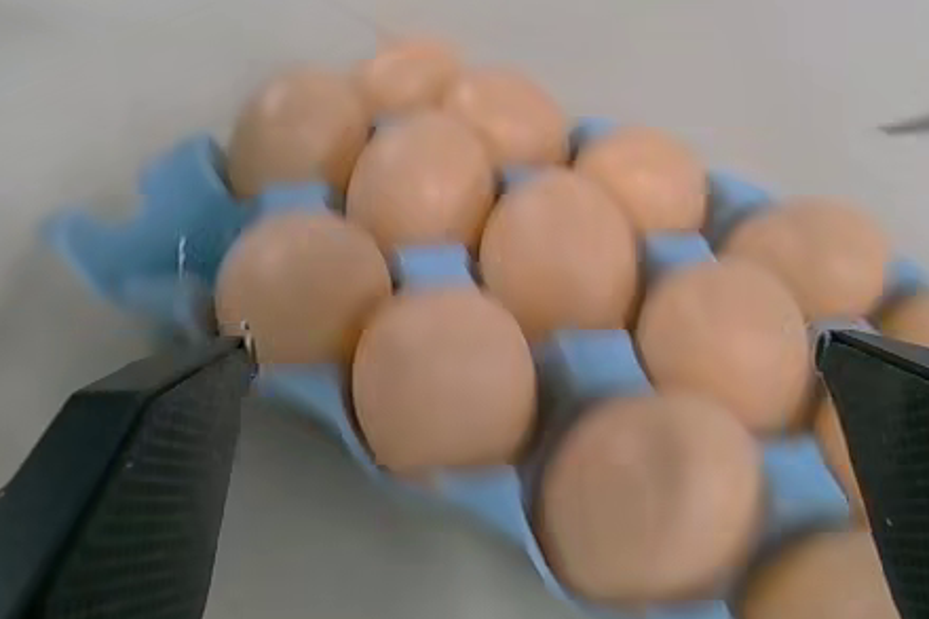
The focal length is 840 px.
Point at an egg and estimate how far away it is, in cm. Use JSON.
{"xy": [649, 501], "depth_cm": 15.9}
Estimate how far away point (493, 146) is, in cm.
23.5
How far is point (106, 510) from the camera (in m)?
0.064
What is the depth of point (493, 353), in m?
0.179
